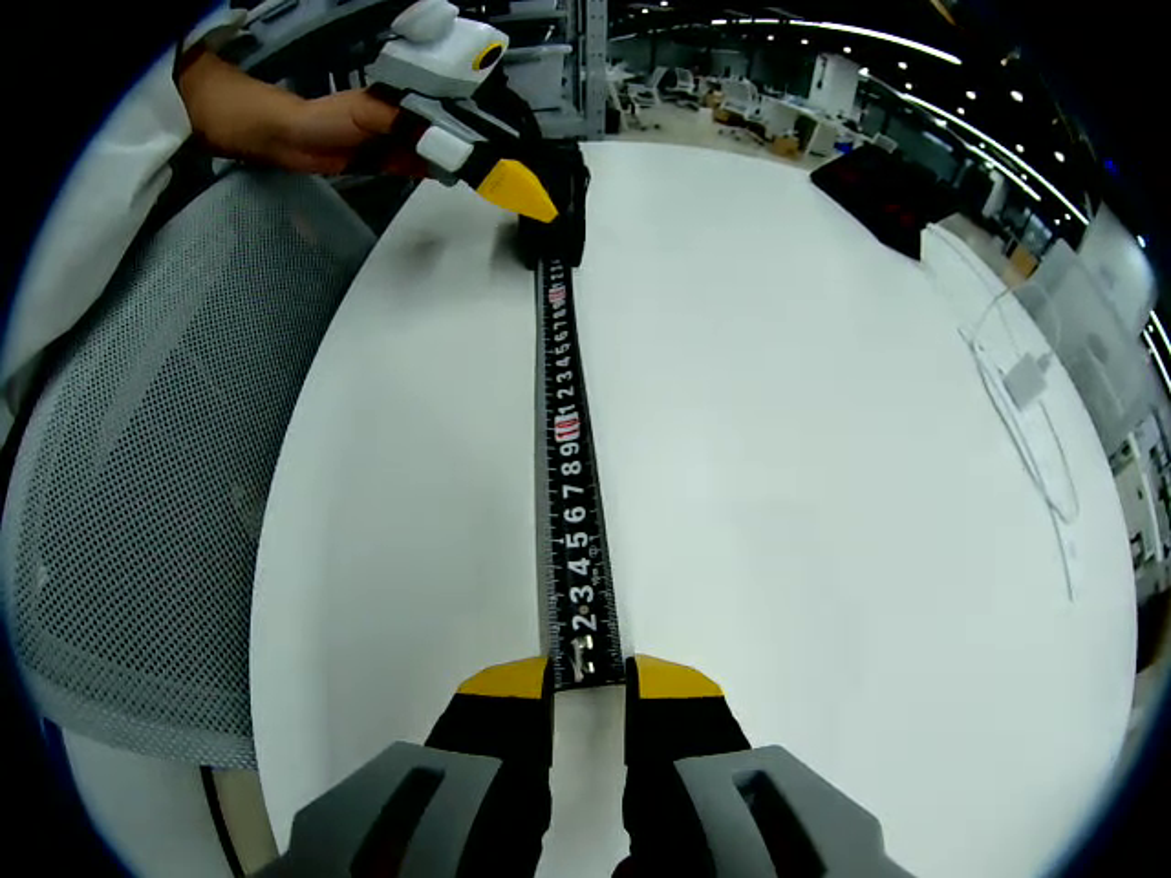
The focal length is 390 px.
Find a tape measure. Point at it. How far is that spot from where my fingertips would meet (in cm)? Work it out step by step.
Where the fingertips would meet: pixel (602, 641), depth ~ 12.5 cm
Tape measure: pixel (575, 558), depth ~ 13.9 cm
Forward = object depth - fingertip depth = 13.9 - 12.5 = 1.4 cm
Right of the fingertips ~ -1.0 cm
Down from the fingertips ~ -2.7 cm
Straight-line distance = sqrt(forward**2 + right**2 + down**2) = sqrt(1.4**2 + (-1.0)**2 + (-2.7)**2) = 3.2 cm
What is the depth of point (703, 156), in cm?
39.9
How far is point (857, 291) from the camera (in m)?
0.249
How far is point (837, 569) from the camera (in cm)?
14.5
